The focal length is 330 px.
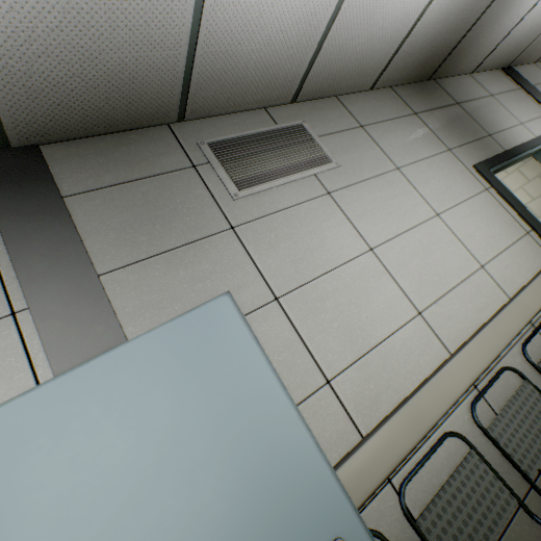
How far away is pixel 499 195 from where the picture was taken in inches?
122

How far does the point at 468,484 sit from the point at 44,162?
8.58 ft

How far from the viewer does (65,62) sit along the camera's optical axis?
1407mm

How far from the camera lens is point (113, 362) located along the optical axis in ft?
4.10

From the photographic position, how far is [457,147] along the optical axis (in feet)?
10.7

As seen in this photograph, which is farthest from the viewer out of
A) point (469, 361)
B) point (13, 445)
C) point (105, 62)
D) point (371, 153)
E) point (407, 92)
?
point (407, 92)

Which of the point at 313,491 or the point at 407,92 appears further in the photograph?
the point at 407,92

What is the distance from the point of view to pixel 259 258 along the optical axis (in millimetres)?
1902

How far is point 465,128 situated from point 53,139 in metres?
3.73

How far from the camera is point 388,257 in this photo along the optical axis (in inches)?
89.4

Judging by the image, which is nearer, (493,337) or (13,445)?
(13,445)

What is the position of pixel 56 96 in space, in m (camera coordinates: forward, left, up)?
(1.51, 1.05, 0.86)

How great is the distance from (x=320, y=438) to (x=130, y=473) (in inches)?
33.1

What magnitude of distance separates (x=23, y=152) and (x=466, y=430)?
2764 millimetres

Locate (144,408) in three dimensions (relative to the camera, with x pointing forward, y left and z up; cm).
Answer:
(122, 47, -50)

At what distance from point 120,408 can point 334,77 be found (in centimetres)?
275

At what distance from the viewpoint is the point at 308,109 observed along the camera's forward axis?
2.71 m

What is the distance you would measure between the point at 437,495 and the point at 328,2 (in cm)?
269

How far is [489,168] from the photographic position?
324 centimetres

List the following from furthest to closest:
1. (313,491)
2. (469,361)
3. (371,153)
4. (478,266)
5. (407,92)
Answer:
(407,92), (371,153), (478,266), (469,361), (313,491)

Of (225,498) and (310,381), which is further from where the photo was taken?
(310,381)

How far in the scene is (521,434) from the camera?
1.90 meters

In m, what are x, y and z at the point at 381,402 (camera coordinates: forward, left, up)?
(1.79, -0.56, -0.66)
